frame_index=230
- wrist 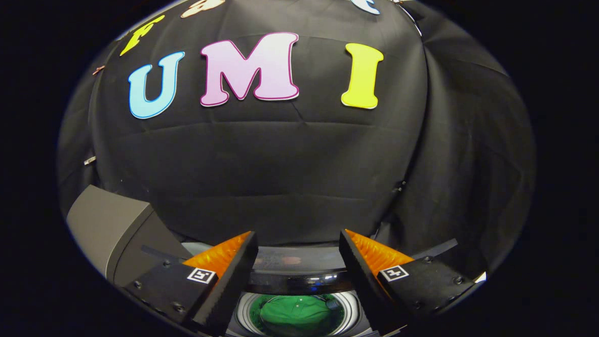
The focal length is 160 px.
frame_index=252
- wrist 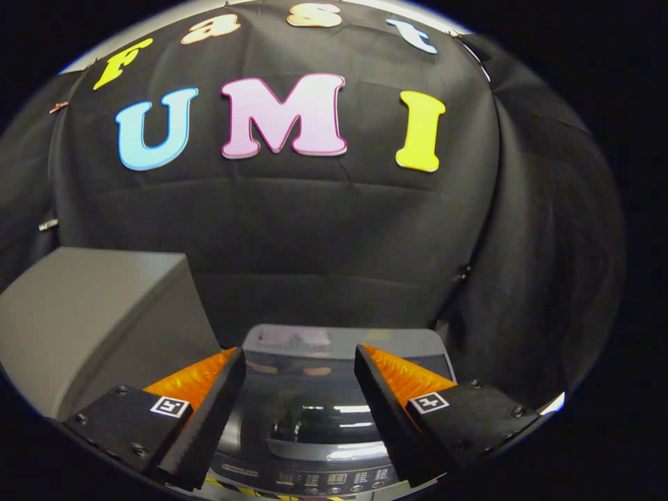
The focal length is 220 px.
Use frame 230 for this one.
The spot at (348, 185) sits 65.7 cm from the camera.
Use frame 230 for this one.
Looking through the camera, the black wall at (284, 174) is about 59.8 cm away.
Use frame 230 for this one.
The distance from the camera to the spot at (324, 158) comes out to 58.6 cm.
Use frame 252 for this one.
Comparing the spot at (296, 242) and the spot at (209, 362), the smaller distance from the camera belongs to the spot at (209, 362).
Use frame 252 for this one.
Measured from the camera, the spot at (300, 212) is 62.0 cm away.
